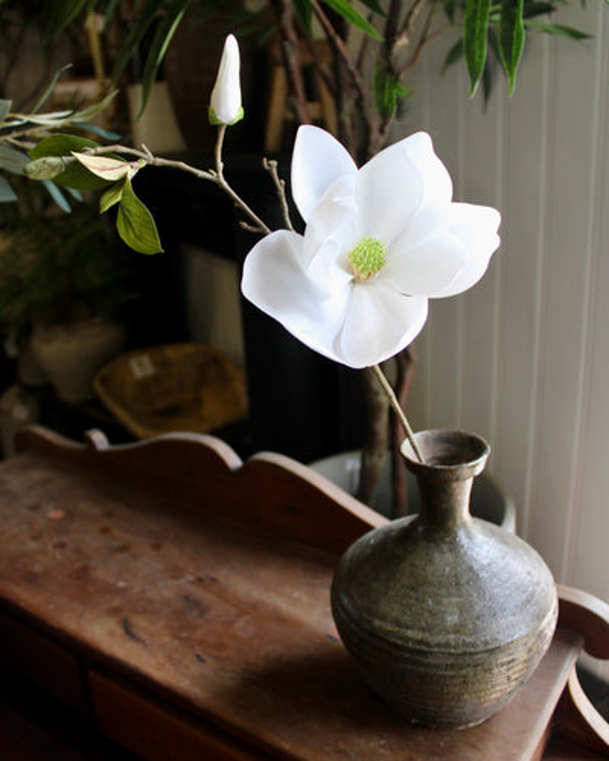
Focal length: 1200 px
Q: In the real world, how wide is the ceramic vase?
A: 18.6 centimeters
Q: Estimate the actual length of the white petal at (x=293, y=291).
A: 10.9 centimeters
